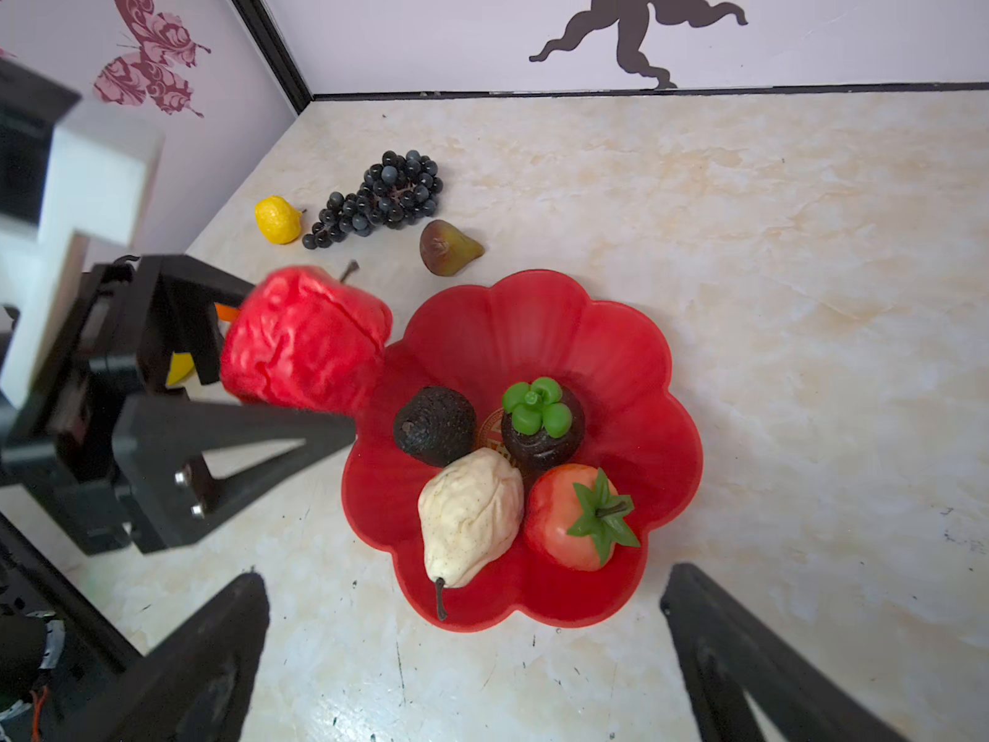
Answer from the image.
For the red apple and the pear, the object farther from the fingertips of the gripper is the pear.
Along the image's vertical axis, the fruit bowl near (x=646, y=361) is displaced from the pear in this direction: up.
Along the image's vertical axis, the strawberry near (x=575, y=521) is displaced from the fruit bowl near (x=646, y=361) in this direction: down.
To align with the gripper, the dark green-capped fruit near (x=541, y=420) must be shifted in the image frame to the left.
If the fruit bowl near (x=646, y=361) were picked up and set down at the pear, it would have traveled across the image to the left.
